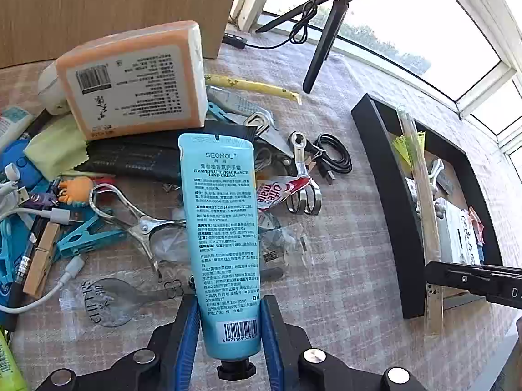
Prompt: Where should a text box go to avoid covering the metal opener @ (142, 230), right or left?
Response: right

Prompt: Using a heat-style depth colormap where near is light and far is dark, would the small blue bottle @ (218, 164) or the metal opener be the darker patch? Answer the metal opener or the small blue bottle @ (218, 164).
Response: the metal opener

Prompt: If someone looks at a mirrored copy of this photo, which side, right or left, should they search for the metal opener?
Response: right

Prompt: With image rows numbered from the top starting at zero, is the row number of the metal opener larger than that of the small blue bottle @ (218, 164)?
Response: yes

